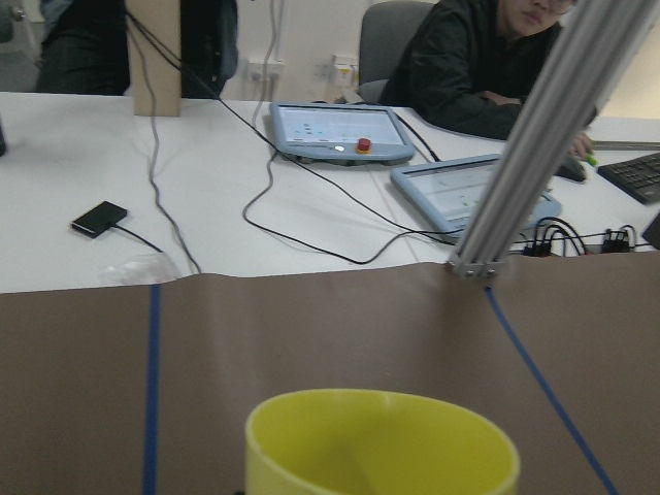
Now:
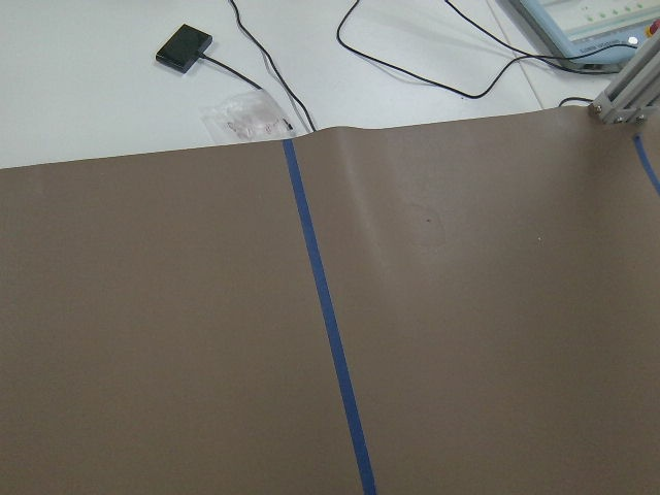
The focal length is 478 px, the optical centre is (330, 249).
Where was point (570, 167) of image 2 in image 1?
[426, 312]
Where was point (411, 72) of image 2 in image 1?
[306, 242]
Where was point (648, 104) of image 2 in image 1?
[493, 259]
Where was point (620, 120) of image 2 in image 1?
[470, 273]
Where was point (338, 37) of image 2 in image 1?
[244, 215]
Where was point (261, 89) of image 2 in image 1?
[162, 252]
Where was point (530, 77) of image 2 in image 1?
[414, 249]
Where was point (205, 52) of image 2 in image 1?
[118, 222]
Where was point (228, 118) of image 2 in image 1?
[123, 275]
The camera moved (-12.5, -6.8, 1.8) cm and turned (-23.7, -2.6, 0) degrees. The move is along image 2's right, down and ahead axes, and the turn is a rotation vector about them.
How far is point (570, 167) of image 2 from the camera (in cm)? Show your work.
Same point in image 1: (426, 312)
Lens distortion: small
With the camera's turn undone = (426, 312) rotated by (23.7, 2.6, 0) degrees = (453, 110)
Disparity in x = 453 - 570 = -117 px
Pixels from centre = 453 - 330 = 123 px
Depth = (focal length · move right - pixels from centre · move ahead) / disparity = (478 · (-12.5) - 123 · 1.8) / (-117) = (-5975 - 221.4) / (-117) = -6196.4 / (-117) = 53.0 cm
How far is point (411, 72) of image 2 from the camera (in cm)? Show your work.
Same point in image 1: (306, 242)
Lens distortion: small
With the camera's turn undone = (306, 242) rotated by (23.7, 2.6, 0) degrees = (327, 31)
Disparity in x = 327 - 411 = -84 px
Pixels from centre = 327 - 330 = -3 px
Depth = (focal length · move right - pixels from centre · move ahead) / disparity = (478 · (-12.5) - (-3) · 1.8) / (-84) = (-5975 - (-5.4)) / (-84) = -5969.6 / (-84) = 71.1 cm
